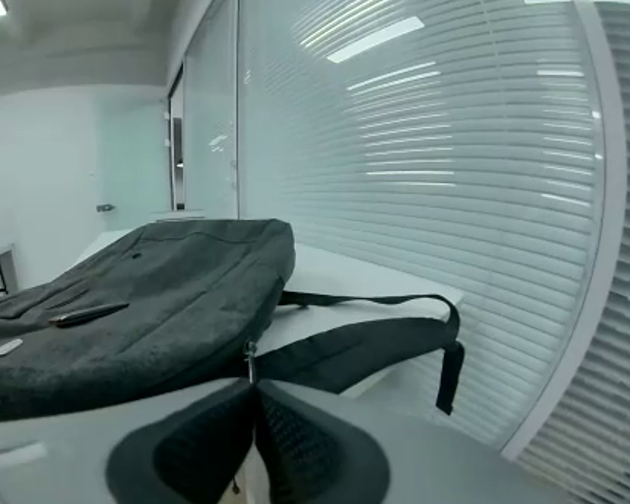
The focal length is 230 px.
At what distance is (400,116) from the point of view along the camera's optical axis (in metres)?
0.445

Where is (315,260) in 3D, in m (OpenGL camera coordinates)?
(0.001, -0.019, -0.527)

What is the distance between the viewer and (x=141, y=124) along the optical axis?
206.1 centimetres

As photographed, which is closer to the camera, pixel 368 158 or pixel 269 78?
pixel 368 158

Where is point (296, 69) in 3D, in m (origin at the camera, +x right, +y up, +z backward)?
(-0.029, 0.572, -0.631)

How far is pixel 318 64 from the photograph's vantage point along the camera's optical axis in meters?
0.570

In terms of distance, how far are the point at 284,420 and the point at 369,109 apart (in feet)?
1.917

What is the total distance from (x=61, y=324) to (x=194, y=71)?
2093mm

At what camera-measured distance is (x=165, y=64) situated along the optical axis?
2.068 m

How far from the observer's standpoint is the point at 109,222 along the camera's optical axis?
202.7cm

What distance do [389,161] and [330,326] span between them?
1.277 ft

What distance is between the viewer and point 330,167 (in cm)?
60.2

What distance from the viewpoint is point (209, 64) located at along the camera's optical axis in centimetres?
114.0

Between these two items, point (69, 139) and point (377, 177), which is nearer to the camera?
point (377, 177)

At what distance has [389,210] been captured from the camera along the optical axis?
495 mm

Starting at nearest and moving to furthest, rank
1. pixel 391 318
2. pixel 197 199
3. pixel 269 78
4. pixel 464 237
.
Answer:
pixel 391 318, pixel 464 237, pixel 269 78, pixel 197 199

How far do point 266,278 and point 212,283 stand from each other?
0.054 metres

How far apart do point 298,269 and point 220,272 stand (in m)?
0.228

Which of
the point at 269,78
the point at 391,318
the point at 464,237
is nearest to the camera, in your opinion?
the point at 391,318

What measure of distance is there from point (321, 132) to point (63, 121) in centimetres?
313.5

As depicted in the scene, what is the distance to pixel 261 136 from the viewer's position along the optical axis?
2.700ft

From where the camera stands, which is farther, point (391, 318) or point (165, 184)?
point (165, 184)

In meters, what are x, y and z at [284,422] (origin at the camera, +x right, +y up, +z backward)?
(-0.008, -0.062, -0.071)
